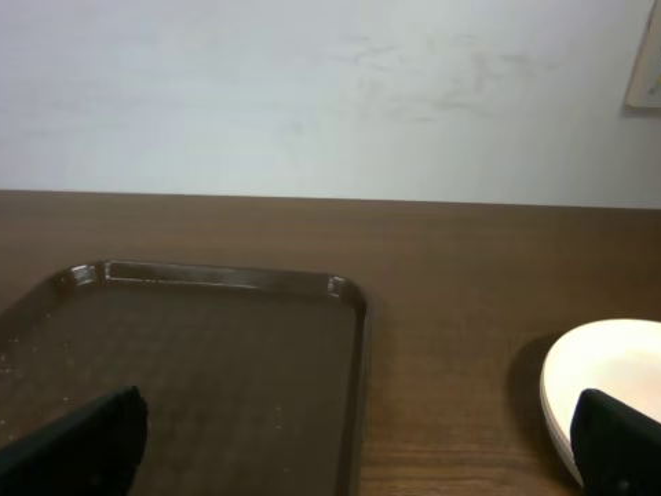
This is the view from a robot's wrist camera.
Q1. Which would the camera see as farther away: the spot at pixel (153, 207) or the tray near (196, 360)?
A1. The spot at pixel (153, 207).

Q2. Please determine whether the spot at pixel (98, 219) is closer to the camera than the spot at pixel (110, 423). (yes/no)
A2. No.

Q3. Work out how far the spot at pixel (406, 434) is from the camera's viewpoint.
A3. Approximately 0.29m.

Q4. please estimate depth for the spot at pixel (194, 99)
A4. Approximately 0.59m.

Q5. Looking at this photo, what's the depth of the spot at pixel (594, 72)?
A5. Approximately 0.54m.

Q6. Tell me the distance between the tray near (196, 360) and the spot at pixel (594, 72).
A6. Approximately 0.56m.

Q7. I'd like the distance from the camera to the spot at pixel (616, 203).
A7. Approximately 0.62m.

